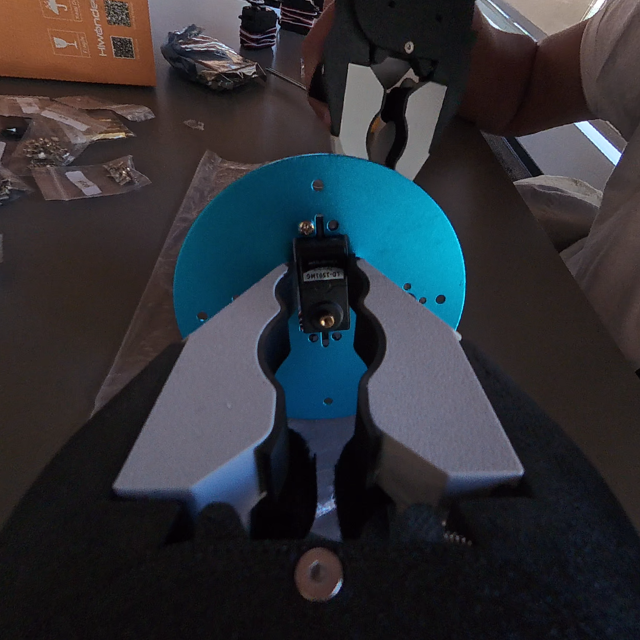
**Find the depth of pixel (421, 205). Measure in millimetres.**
About 144 millimetres from the camera.

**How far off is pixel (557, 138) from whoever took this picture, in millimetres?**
The camera is 1956 millimetres from pixel (557, 138).

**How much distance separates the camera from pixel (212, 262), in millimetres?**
I'd say 151 millimetres.

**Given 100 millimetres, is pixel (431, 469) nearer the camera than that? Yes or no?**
Yes.

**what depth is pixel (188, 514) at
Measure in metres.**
About 0.064 metres from the camera.

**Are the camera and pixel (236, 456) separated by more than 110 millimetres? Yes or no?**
No.

